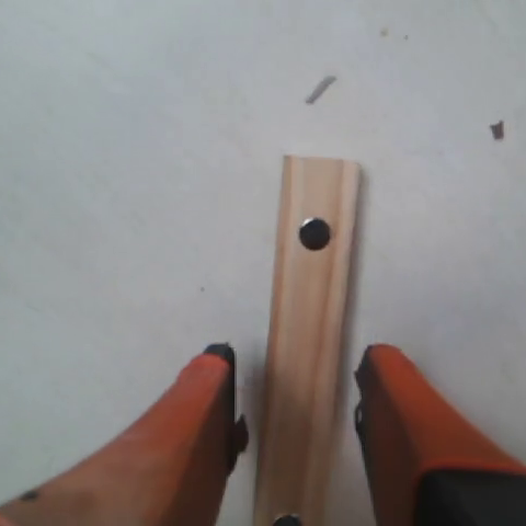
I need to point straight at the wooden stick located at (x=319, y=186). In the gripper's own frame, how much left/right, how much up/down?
right by 0.004m, up by 0.042m
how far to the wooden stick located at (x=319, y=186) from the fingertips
0.044m
